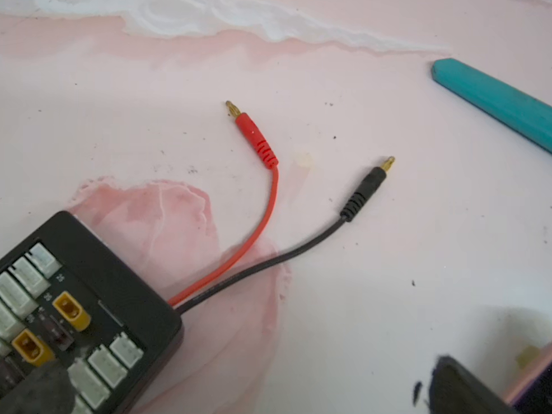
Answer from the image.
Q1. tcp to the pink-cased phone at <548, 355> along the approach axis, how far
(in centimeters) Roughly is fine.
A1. 3 centimeters.

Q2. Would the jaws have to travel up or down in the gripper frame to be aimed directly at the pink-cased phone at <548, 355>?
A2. Down.

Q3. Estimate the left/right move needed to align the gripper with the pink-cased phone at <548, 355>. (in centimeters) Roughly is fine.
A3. 11 centimeters right.

